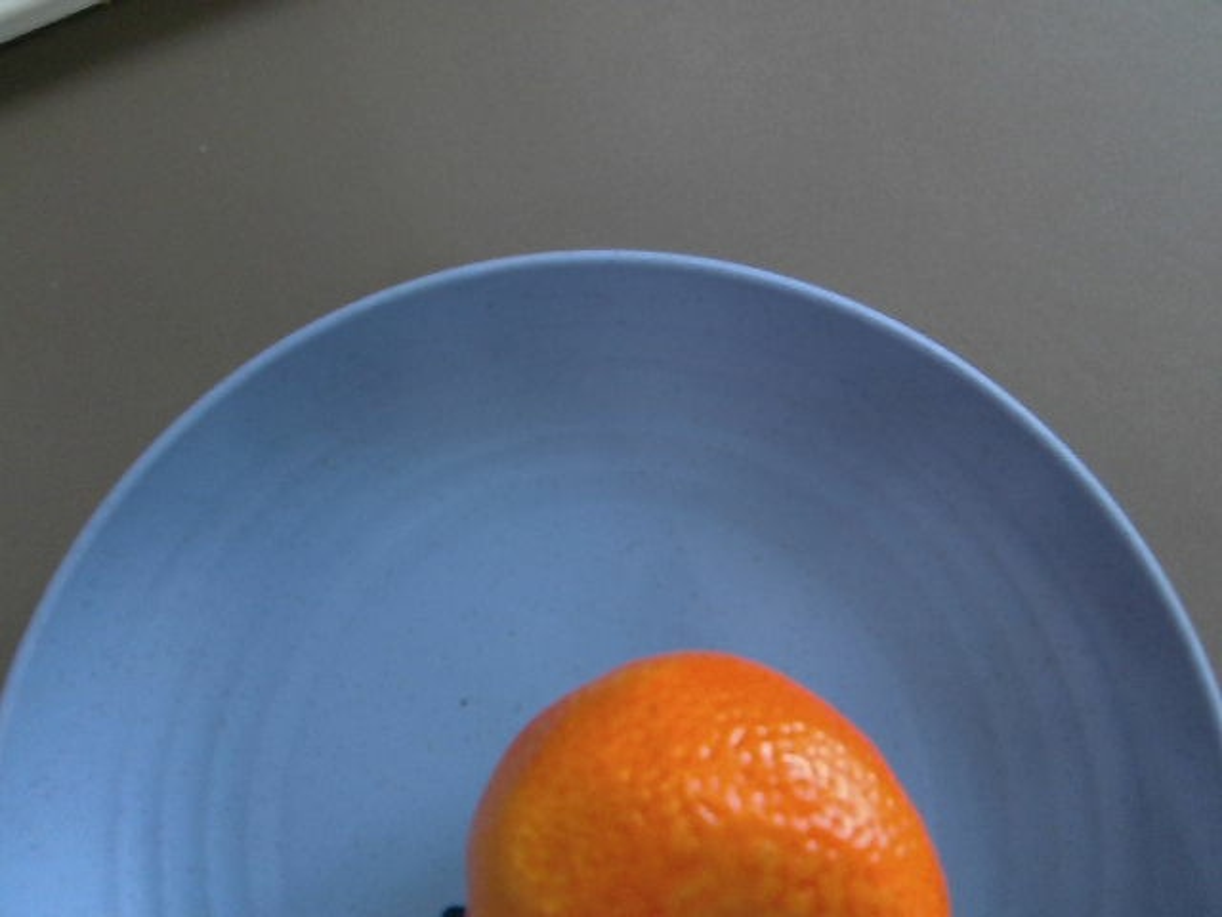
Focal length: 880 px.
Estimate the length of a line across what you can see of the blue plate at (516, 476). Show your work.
Physical size: about 21.2 cm
Opposite edges: (52, 584), (1167, 584)
Apparent size = 1167 - 52 = 1115 px
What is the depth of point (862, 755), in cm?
12.4
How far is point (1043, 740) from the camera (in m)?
0.17
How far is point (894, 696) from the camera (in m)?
0.18
